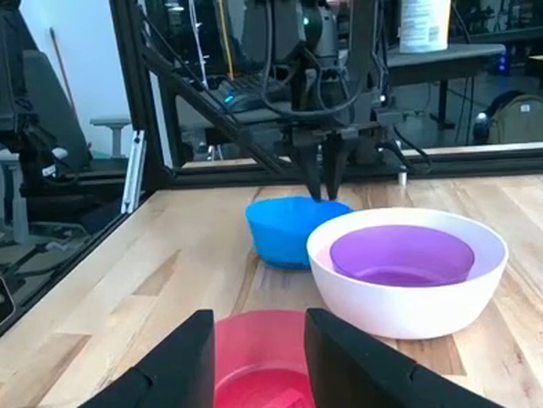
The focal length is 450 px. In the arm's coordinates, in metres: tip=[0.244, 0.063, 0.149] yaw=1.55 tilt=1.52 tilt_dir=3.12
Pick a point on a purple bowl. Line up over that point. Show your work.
Purple bowl: pixel (401, 258)
Where the gripper would land: below the picture
Offset right in the picture ~ 0.154 m
Offset up in the picture ~ 0.310 m
Picture right, in the arm's axes = (cos(yaw), sin(yaw)) = (cos(1.55), sin(1.55)) = (0.021, 1.000)
Picture up, in the arm's axes = (-sin(yaw), cos(yaw)) = (-1.000, 0.021)
Move = offset right * picture right + offset up * picture up = 0.154 * (0.021, 1.000) + 0.310 * (-1.000, 0.021) = (-0.307, 0.161) m
Goal = tip + move = (0.244, 0.063) + (-0.307, 0.161) = (-0.063, 0.224) m
Length of the move = sqrt((-0.307)**2 + 0.161**2) = 0.347 m
Lined up before moving (within 0.02 m)? 0.347 >= 0.02, so no
